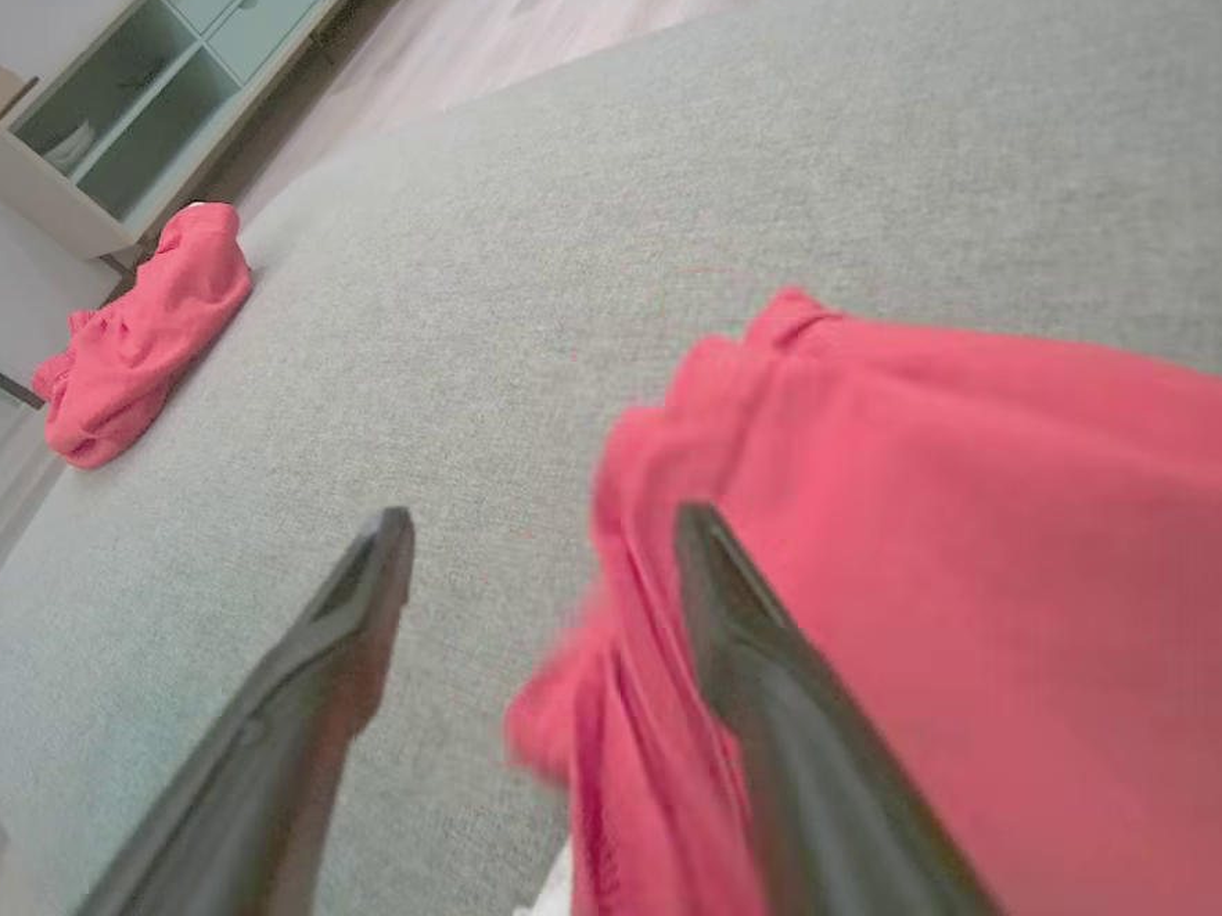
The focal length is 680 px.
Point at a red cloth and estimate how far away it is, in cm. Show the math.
Position in the image: (104, 384)
Opposite edges: (51, 447), (234, 209)
Size in pixels = √((234 - 51)² + (447 - 209)²) = 300 px
Physical size ≈ 17.9 cm
Depth = focal length · physical size / size in pixels = 680 · 17.9 / 300 = 40.6 cm
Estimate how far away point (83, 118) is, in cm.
173.4
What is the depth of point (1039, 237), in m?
0.148
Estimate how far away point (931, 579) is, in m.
0.100
